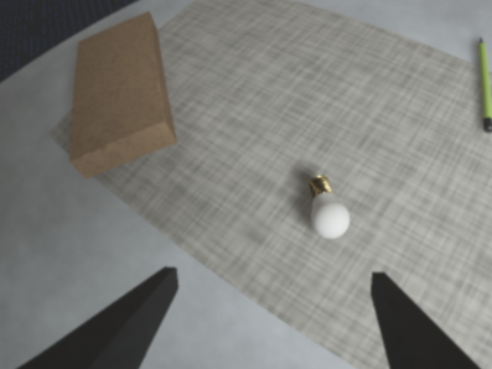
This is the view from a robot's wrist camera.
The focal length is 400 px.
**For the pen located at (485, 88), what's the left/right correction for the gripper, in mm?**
Relative to the jaws, the side-to-side position of the pen located at (485, 88) is 160 mm right.

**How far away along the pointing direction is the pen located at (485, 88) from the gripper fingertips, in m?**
For the fingertips to be even with the pen located at (485, 88), the arm must advance 0.190 m.

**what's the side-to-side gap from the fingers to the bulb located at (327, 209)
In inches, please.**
Relative to the jaws, the side-to-side position of the bulb located at (327, 209) is 1.0 in right.

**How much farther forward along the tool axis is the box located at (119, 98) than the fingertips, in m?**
The box located at (119, 98) lies ahead of the gripper tips, along the gripper axis, by 0.195 m.

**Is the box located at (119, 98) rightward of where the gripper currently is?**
No

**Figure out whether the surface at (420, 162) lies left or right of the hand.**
Relative to the end effector, the surface at (420, 162) falls on the right.

